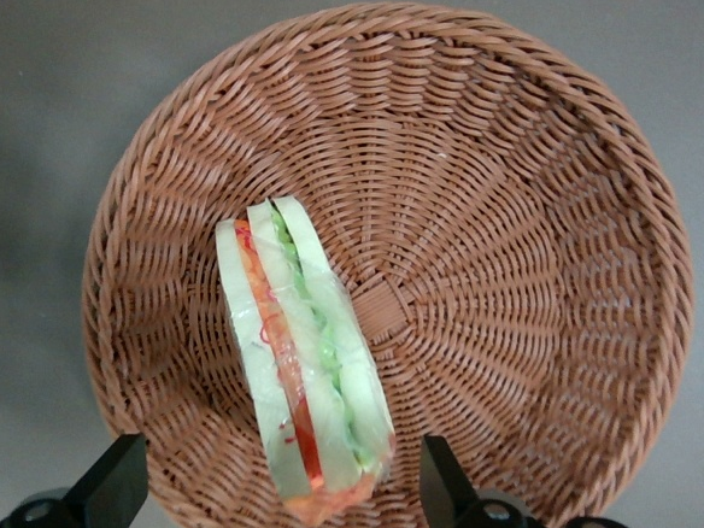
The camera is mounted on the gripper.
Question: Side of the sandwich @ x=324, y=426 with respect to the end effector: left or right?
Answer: Right.

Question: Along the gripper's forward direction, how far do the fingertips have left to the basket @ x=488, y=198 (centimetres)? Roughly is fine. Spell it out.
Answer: Eleven centimetres.

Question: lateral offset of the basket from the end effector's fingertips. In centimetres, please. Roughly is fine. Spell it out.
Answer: Right ten centimetres.

